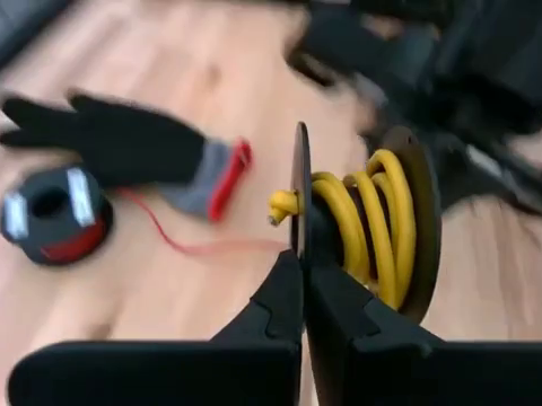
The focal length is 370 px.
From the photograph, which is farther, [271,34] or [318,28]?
[271,34]

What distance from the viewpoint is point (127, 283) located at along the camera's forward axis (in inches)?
9.90

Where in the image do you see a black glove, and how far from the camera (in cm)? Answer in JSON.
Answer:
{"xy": [110, 135], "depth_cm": 30.7}

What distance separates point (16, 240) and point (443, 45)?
271 mm

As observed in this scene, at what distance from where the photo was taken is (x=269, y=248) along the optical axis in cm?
27.1

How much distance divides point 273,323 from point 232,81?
0.354 meters

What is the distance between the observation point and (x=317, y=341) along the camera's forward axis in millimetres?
83

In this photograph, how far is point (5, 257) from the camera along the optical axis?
0.260m

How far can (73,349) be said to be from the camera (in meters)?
0.034

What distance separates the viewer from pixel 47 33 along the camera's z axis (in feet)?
1.386

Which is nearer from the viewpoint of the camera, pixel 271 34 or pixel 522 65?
pixel 522 65

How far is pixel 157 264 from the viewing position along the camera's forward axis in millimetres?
261

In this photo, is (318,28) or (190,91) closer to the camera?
(318,28)

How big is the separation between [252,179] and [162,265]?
0.332 ft

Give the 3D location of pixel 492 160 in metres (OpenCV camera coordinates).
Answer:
(0.111, -0.021, 0.183)

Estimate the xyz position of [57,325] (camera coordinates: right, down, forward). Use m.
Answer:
(-0.139, 0.079, 0.234)

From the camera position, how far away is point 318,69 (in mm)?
188
